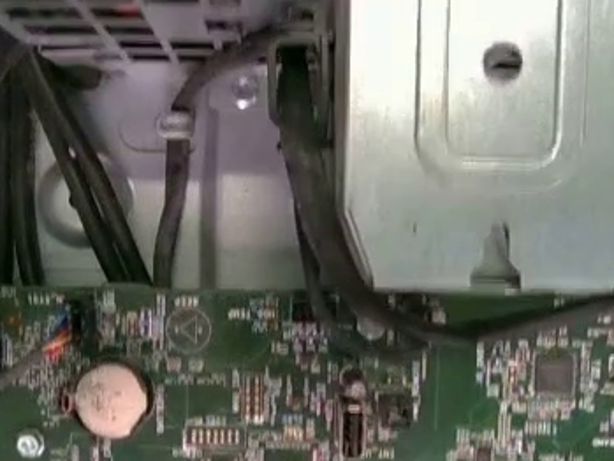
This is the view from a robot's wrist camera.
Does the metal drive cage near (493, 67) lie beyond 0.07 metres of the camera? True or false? True.
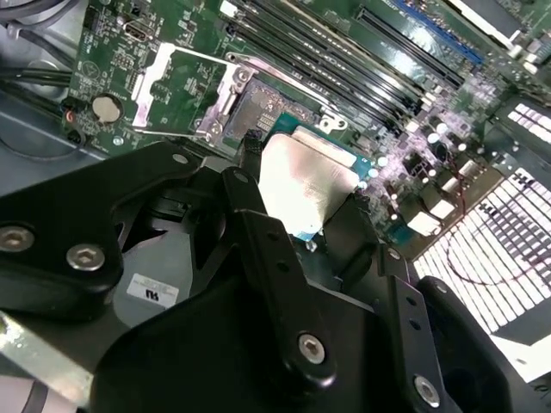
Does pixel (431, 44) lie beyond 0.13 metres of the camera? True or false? True.
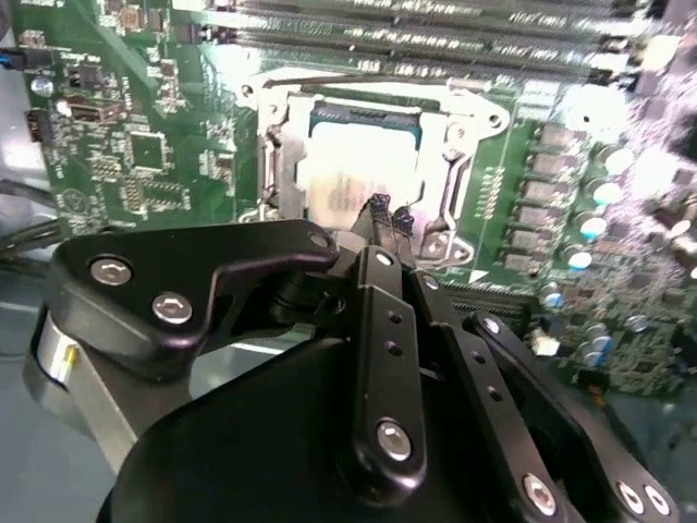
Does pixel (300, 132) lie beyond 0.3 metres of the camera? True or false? False.
